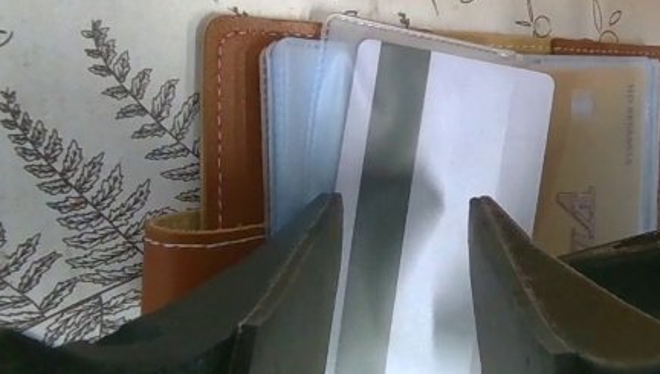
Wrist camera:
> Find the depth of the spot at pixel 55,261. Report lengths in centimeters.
13.4 cm
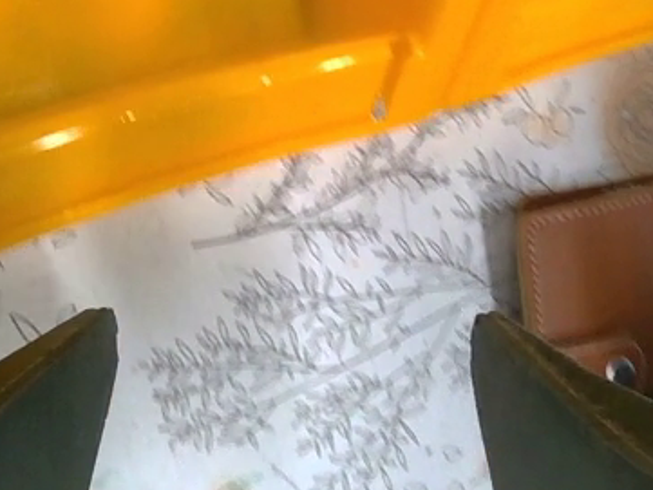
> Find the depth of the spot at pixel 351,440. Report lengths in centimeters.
22.0 cm
